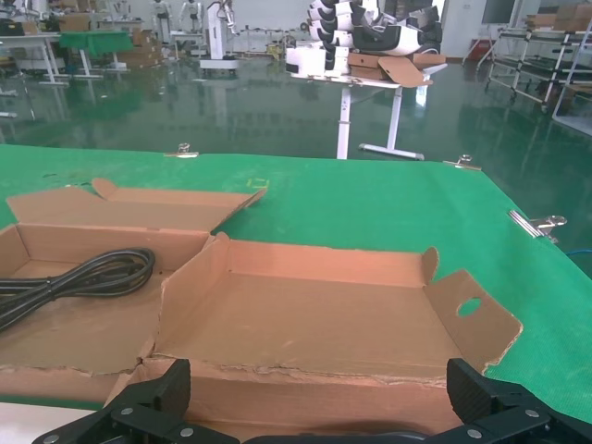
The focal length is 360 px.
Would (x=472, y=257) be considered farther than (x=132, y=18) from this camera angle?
No

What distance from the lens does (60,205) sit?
1.591ft

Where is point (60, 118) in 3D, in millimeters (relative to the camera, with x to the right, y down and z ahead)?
(-2070, -914, 3129)

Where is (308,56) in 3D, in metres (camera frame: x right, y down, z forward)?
(0.047, -0.720, 1.560)

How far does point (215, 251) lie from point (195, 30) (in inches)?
221.48

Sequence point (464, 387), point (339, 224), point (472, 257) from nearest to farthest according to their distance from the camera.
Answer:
point (464, 387) → point (472, 257) → point (339, 224)

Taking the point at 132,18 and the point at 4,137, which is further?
the point at 132,18

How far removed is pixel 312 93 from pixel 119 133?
201.0 centimetres

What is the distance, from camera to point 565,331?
1.134 feet

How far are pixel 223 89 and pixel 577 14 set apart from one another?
3502 mm

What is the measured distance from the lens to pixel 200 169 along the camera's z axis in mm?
682

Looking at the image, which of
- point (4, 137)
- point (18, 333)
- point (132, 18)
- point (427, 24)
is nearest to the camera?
point (18, 333)

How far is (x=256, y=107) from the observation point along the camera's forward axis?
342.2 centimetres

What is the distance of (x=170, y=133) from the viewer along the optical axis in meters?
2.82

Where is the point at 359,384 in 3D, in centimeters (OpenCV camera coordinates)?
(4.1, 10.8, 24.1)

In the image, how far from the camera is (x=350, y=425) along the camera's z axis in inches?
9.92

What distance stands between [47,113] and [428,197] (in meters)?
3.75

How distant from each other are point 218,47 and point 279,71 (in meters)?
0.91

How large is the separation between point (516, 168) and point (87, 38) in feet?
15.34

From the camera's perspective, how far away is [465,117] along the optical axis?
3.28 m

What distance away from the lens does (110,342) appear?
1.075 ft

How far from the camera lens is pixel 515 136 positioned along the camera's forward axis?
9.444 feet

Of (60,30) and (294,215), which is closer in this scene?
(294,215)
